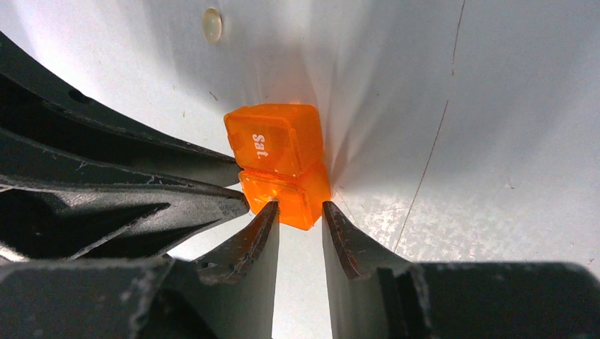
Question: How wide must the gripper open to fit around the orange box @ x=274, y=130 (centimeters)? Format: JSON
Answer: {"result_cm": 4.3}

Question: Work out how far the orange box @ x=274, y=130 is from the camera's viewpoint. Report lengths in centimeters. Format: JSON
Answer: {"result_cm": 12.3}

